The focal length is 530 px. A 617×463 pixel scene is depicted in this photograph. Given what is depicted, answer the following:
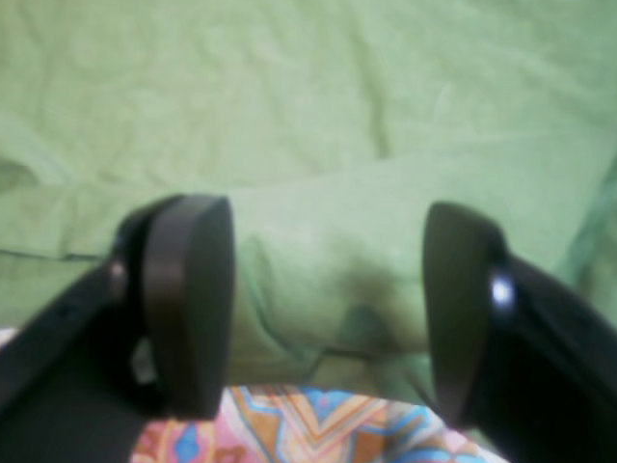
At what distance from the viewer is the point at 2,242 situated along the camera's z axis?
285 mm

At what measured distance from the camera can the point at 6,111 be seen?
0.304 metres

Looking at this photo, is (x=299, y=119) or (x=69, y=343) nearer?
(x=69, y=343)

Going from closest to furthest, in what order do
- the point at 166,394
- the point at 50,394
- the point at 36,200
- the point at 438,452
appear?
the point at 50,394, the point at 166,394, the point at 438,452, the point at 36,200

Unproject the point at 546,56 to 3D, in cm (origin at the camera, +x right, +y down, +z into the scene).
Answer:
(11.3, -8.2, 25.4)

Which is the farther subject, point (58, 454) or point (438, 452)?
point (438, 452)

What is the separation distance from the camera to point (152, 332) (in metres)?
0.086

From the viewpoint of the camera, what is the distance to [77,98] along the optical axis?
0.298 m

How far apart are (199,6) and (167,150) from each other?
0.082 m

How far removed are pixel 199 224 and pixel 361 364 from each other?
6.28 inches

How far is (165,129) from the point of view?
0.285m

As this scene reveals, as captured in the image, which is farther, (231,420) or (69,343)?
(231,420)

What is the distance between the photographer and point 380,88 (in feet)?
0.875

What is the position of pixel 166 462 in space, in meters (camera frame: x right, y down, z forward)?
(-0.069, 0.113, 0.251)

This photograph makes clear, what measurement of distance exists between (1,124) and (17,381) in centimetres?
28.5

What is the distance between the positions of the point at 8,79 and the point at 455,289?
0.305 metres

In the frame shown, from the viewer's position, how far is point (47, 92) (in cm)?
30.2

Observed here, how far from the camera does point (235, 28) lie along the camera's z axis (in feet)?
0.947

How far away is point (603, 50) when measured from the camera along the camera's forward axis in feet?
0.818

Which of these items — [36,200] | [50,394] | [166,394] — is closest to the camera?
[50,394]

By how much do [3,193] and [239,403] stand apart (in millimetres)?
175

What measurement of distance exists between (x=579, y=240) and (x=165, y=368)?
0.205 m

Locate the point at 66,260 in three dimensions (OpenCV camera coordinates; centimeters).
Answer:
(-12.6, 1.6, 27.6)
